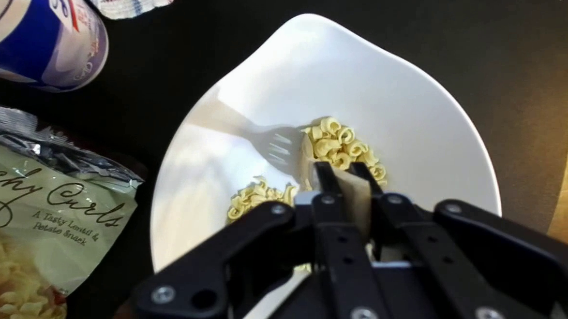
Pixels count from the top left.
spatial distance the wooden spoon @ (x=357, y=197) to the surface at (x=135, y=166): 31.5 centimeters.
lens-to-wooden spoon @ (x=357, y=197) distance: 14.2 centimeters.
the surface at (x=400, y=311) depth (from camera): 8.2 centimeters.
viewer distance to the surface at (x=135, y=166): 39.0 centimeters.
